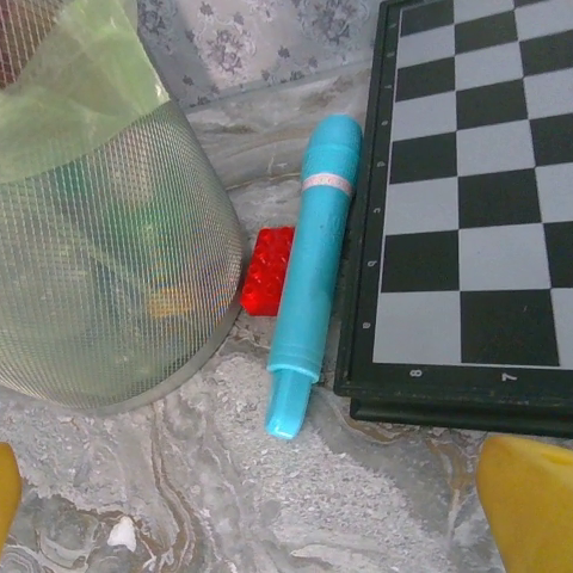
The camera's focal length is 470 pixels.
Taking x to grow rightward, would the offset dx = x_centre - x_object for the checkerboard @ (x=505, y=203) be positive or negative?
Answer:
negative
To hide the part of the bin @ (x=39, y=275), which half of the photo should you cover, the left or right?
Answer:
left
